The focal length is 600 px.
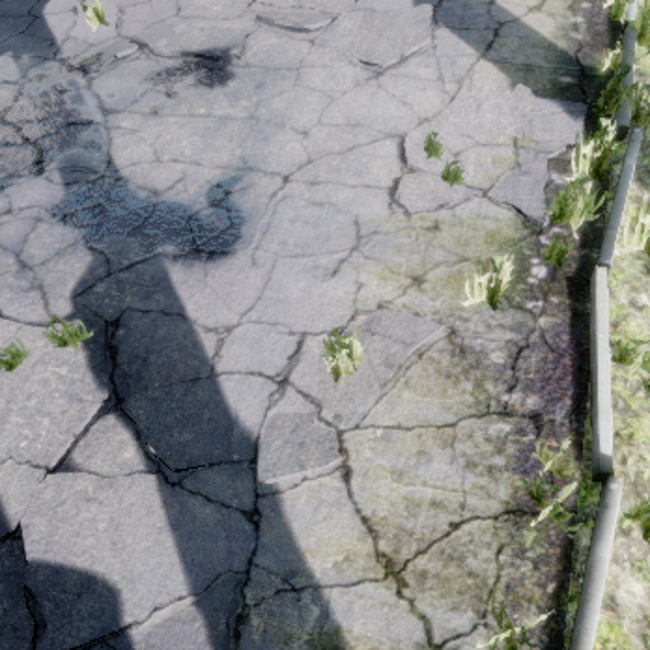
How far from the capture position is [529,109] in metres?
5.30

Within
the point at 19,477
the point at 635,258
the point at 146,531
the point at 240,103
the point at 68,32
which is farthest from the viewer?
the point at 68,32

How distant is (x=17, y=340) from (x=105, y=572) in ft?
5.74

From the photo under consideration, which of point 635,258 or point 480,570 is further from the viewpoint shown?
point 635,258

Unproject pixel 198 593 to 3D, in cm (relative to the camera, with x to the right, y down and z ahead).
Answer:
(-70, 149, 317)

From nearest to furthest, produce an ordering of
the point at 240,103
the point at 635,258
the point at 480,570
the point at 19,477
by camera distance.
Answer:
the point at 480,570, the point at 19,477, the point at 635,258, the point at 240,103

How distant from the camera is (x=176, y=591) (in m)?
3.18

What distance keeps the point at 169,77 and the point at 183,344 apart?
3.31 m

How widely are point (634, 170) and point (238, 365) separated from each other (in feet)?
10.7

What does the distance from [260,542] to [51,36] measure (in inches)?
247

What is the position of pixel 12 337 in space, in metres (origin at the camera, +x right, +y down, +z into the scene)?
(-2.27, 0.10, 4.29)

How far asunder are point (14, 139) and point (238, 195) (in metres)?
2.47

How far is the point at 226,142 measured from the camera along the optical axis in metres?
5.49

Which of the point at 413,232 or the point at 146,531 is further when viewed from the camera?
the point at 413,232

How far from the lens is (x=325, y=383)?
3.90 m

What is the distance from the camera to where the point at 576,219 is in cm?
443

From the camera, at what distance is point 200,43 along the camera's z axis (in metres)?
6.38

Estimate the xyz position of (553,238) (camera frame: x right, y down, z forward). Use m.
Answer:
(1.61, -0.59, 4.31)

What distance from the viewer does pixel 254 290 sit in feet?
14.6

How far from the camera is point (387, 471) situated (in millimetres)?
3504

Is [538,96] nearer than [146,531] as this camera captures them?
No

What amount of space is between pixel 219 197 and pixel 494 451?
303 centimetres

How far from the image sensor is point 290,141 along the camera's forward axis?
542 centimetres
